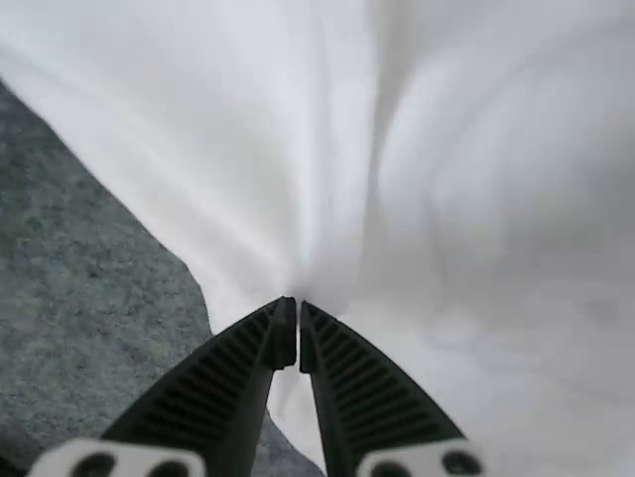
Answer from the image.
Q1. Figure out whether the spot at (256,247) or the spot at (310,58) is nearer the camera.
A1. the spot at (310,58)

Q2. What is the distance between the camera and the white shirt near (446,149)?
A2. about 11.5 centimetres

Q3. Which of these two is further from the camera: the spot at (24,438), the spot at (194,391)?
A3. the spot at (24,438)

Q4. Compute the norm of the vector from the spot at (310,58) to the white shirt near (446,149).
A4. about 4.1 centimetres

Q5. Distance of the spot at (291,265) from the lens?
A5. about 13.1 centimetres

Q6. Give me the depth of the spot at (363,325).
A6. about 14.2 centimetres

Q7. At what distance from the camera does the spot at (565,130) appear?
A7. about 10.8 centimetres

